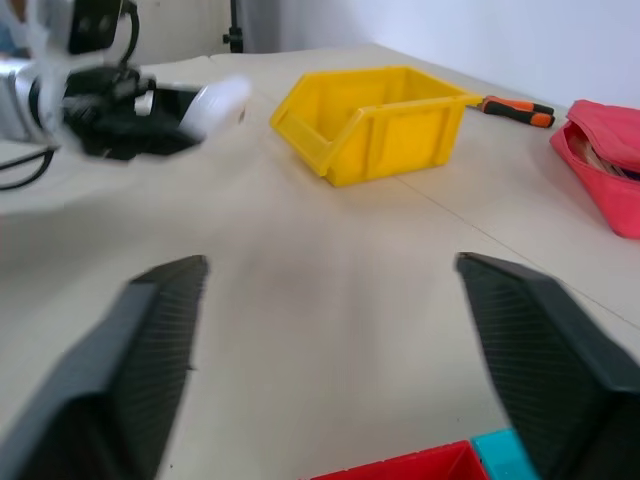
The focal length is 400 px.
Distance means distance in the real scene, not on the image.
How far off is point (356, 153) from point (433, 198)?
4.00 inches

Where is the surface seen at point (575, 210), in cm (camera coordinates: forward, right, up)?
(39.3, 26.6, 2.9)

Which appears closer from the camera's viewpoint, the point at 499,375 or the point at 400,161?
the point at 499,375

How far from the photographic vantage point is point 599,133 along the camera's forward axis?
41.1 centimetres

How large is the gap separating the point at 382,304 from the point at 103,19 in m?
0.259

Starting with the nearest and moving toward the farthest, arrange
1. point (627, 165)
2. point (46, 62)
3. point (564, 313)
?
1. point (564, 313)
2. point (46, 62)
3. point (627, 165)

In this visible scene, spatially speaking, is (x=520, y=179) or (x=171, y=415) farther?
(x=520, y=179)

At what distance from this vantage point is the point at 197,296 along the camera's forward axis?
0.098m

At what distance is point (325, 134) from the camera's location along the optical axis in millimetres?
461

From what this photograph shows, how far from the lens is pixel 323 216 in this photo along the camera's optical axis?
0.369 metres

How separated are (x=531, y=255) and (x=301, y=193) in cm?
21.5

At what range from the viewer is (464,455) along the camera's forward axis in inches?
5.71

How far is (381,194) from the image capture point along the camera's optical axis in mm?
402

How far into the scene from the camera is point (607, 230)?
36.5cm

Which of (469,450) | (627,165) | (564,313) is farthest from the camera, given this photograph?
(627,165)

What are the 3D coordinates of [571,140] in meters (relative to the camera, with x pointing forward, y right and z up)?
(0.450, 0.300, 0.114)

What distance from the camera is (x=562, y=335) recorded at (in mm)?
63

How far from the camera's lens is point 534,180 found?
0.444 meters

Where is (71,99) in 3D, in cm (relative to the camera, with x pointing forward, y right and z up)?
(24.7, -15.2, 8.8)

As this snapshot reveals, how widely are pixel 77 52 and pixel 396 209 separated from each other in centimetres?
28.4

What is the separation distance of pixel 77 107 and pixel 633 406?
292 mm

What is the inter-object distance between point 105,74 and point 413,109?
0.248 meters

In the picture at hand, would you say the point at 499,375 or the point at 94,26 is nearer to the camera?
the point at 499,375
